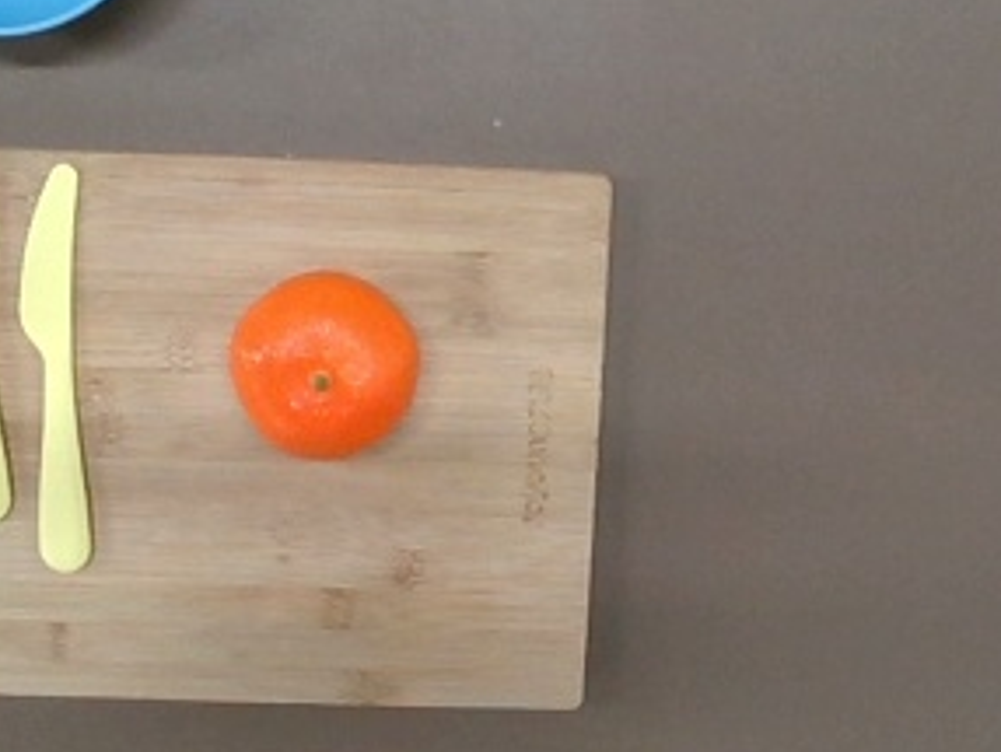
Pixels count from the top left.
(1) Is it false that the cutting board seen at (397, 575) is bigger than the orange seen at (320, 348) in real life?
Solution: No
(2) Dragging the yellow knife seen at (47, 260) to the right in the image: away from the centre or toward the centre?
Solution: Toward the centre
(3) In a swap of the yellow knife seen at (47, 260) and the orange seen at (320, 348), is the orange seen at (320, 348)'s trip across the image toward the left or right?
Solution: Left
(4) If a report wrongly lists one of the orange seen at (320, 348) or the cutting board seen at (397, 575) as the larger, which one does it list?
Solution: The orange
